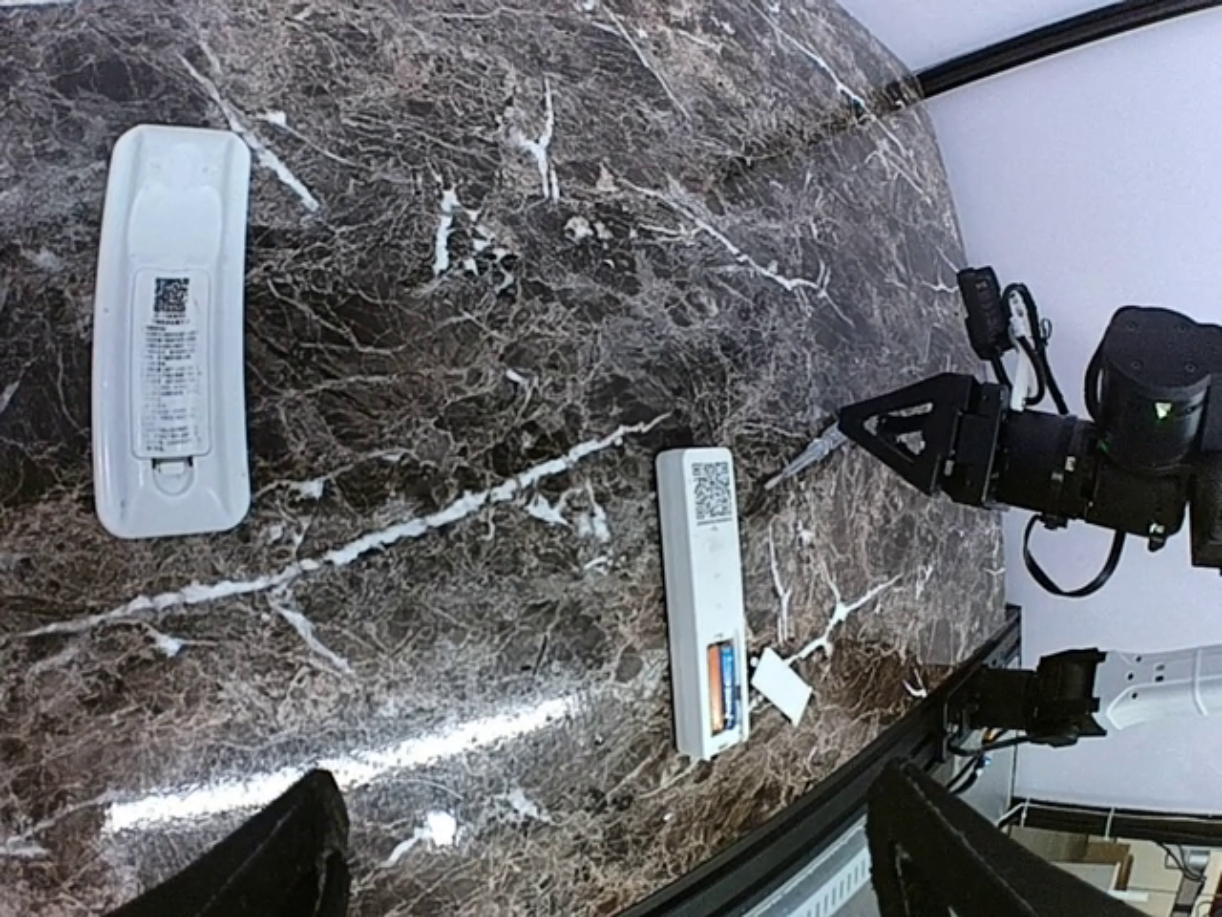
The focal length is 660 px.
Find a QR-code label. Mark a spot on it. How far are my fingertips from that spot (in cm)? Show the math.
Where the fingertips would meet: at (610, 808), depth ≈ 9.2 cm
QR-code label: at (711, 476), depth ≈ 30.1 cm
Ahead = object depth - fingertip depth = 30.1 - 9.2 = 20.9 cm
Right of the fingertips ≈ 5.2 cm
Down from the fingertips ≈ -4.7 cm
Total distance = sqrt(ahead^2 + right^2 + down^2) = sqrt(20.9^2 + 5.2^2 + (-4.7)^2) = 22.0 cm
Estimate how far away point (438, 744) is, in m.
0.226
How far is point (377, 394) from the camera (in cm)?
22.4
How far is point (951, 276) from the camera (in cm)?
62.8
